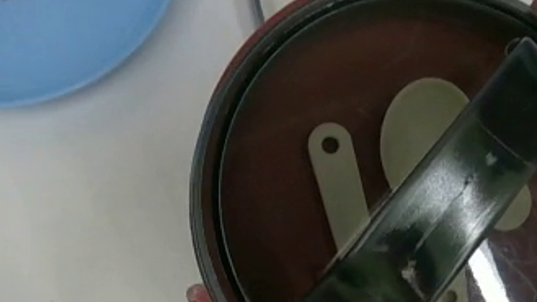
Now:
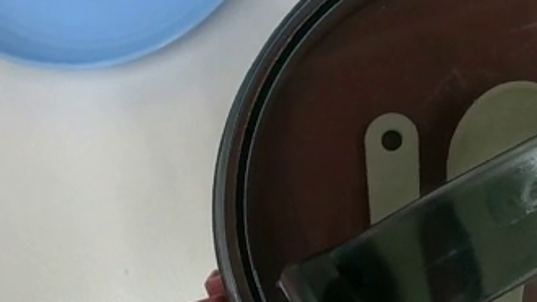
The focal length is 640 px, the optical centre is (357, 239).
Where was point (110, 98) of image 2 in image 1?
[30, 137]
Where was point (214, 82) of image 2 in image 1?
[133, 119]
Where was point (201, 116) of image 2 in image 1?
[122, 151]
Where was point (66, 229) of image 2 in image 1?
out of view
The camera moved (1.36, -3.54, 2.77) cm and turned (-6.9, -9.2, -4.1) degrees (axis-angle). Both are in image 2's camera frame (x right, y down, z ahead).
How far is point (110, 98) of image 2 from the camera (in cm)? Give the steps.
Same point in image 1: (30, 137)
Lens distortion: small
With the camera's turn undone = (30, 137) rotated by (6.9, 9.2, 4.1) degrees = (154, 46)
Parallax in y = 46 - 98 = -52 px
Pixels from centre = 46 - 239 = -193 px
Depth = (focal length · move down - pixels from centre · move ahead) / parallax = (640 · (-3.54) - (-193) · 2.77) / (-52) = (-2265.6 - (-534.61)) / (-52) = -1730.99 / (-52) = 33.3 cm
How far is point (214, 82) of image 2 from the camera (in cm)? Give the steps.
Same point in image 1: (133, 119)
Lens distortion: small
With the camera's turn undone = (133, 119) rotated by (6.9, 9.2, 4.1) degrees = (250, 32)
Parallax in y = 32 - 82 = -50 px
Pixels from centre = 32 - 239 = -207 px
Depth = (focal length · move down - pixels from centre · move ahead) / parallax = (640 · (-3.54) - (-207) · 2.77) / (-50) = (-2265.6 - (-573.39)) / (-50) = -1692.21 / (-50) = 33.8 cm
